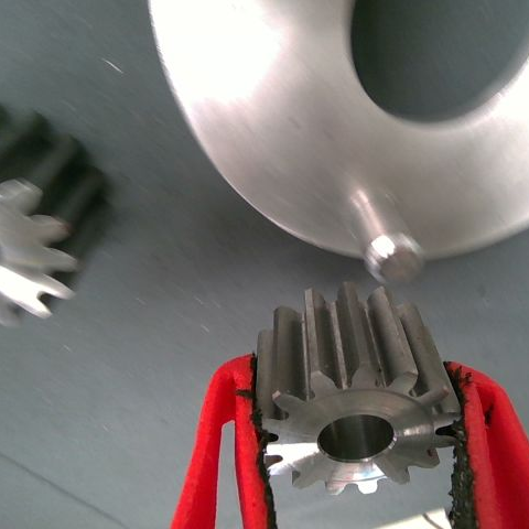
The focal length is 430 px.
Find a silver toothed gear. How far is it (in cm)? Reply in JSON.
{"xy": [355, 393], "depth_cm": 7.8}
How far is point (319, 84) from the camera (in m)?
0.108
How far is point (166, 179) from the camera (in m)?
0.125
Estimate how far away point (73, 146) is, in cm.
11.3
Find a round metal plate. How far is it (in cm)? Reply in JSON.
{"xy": [281, 115], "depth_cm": 11.1}
